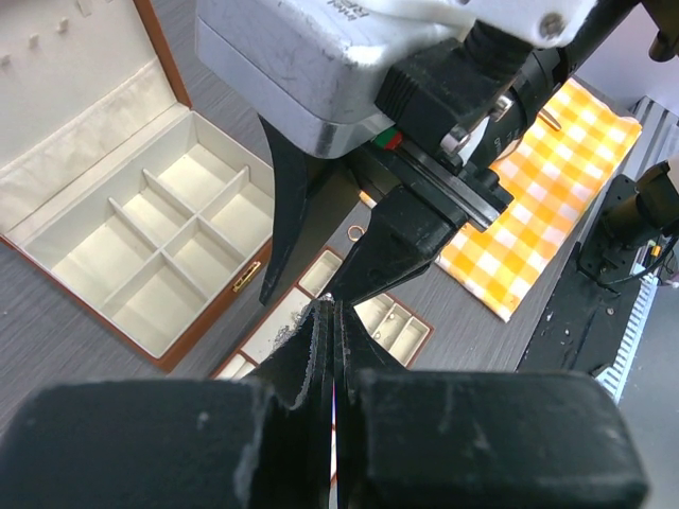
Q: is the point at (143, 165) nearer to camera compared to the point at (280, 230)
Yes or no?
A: no
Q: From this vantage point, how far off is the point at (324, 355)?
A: ~9.2 cm
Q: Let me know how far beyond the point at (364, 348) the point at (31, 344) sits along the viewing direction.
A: ~30.5 cm
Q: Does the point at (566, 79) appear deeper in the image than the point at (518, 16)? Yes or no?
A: yes
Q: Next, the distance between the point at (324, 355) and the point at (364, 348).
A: ~1.0 cm
